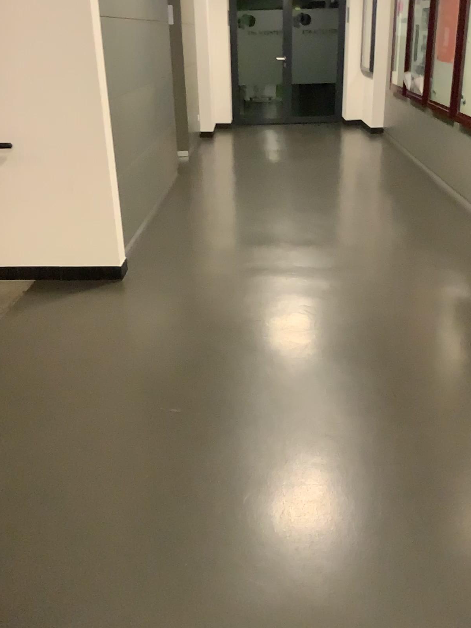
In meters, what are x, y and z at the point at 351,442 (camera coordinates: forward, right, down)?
(2.43, 0.45, 0.49)

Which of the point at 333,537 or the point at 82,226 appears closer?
the point at 333,537

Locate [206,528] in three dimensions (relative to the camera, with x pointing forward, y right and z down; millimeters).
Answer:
(2045, -92, 685)

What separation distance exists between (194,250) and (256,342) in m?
1.51

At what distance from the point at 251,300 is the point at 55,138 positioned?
1.53 m

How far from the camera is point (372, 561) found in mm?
1896

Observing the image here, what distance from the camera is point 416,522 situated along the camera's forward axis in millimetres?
2033

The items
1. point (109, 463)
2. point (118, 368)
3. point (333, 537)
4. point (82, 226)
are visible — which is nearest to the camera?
point (333, 537)

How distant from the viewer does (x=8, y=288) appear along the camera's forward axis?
13.1 feet

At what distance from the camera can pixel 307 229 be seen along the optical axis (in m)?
4.92

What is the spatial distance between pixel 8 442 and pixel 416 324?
6.84 feet

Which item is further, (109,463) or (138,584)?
(109,463)

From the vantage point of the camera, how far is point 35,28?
3491mm

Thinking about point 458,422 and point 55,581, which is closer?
point 55,581

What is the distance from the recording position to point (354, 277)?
3987 mm

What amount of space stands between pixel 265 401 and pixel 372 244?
7.19 feet

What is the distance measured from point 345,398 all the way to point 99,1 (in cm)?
296

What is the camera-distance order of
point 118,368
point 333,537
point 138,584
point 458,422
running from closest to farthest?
point 138,584 < point 333,537 < point 458,422 < point 118,368

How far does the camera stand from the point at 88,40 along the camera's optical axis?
11.5 feet

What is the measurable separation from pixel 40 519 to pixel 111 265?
2244mm

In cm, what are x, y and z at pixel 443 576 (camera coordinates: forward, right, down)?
(184, 60, 75)

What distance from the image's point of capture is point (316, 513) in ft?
6.85

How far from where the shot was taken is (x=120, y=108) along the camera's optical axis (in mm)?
4354
